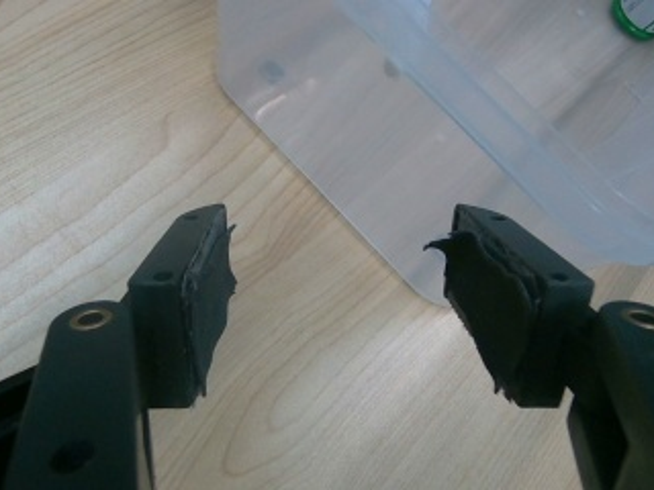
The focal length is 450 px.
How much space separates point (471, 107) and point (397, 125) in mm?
120

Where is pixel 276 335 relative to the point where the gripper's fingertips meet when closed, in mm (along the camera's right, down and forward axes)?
(-25, 29, 65)

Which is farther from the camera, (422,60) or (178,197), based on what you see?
(178,197)

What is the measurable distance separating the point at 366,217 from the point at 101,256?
0.376ft

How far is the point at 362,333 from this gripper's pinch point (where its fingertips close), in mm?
82

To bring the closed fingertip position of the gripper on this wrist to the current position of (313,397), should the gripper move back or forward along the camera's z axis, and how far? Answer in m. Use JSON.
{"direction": "forward", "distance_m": 0.062}

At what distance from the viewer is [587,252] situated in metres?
0.124

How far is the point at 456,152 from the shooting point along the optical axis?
235 millimetres

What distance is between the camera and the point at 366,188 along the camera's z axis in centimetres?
21.3

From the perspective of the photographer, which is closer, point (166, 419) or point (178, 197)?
point (166, 419)

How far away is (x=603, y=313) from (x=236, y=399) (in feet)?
0.433

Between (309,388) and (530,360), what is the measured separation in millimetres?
111

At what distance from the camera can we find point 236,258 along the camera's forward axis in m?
0.185

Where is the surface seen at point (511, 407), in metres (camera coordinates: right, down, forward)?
(0.081, 0.072, 0.198)

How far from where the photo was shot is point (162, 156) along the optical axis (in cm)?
19.0

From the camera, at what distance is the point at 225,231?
0.332 ft

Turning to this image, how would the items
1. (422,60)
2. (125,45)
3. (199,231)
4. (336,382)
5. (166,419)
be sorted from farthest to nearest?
(125,45)
(336,382)
(166,419)
(422,60)
(199,231)

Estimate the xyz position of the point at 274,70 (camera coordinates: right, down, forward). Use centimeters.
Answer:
(-2.2, -7.2, 18.2)

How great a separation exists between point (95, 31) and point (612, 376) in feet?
0.765

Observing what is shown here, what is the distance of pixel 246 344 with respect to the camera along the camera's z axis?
175mm

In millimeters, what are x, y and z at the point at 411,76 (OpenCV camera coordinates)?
(22, -45, 118)

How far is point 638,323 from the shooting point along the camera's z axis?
0.072 meters

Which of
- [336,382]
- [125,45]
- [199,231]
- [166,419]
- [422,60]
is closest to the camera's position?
[199,231]

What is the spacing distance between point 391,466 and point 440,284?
3.16 inches

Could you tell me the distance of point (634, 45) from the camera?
0.308 m

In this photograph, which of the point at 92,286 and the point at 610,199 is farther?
the point at 92,286

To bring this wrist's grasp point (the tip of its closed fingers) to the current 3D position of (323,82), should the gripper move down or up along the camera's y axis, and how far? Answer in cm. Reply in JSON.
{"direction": "up", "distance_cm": 7.1}
